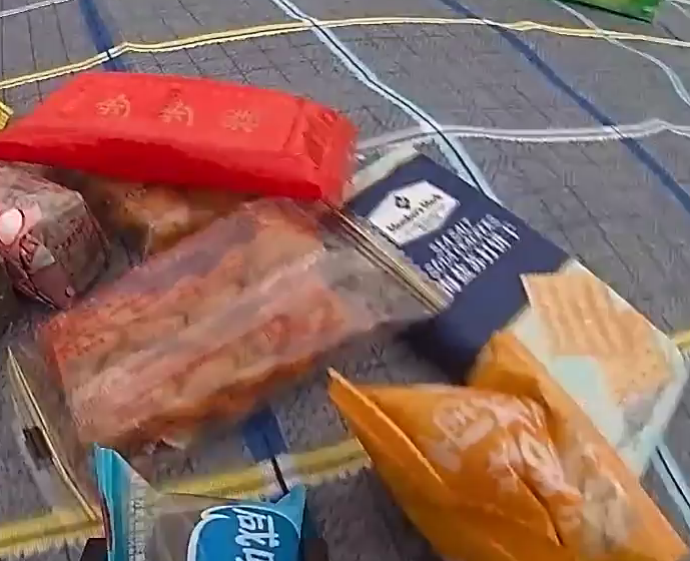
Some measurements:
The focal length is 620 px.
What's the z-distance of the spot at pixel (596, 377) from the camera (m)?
0.15
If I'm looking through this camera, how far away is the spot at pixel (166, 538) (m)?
0.10
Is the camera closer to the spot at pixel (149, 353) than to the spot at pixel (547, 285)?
Yes.
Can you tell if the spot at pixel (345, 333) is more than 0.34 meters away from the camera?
No.
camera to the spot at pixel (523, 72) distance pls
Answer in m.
0.30
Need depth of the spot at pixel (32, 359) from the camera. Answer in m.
0.13
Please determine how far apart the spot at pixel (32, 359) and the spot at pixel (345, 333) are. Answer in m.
0.08
